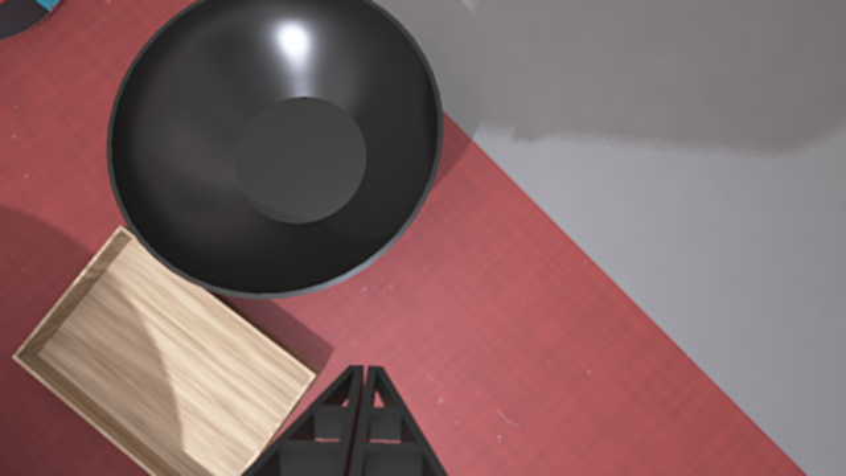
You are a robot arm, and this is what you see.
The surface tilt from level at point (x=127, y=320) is 0°.
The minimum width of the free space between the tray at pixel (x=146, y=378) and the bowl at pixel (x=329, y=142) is 18 millimeters.
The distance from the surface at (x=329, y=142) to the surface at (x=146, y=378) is 145 millimeters.
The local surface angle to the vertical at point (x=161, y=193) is 42°.
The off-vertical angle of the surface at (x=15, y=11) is 0°.
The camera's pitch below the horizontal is 81°.
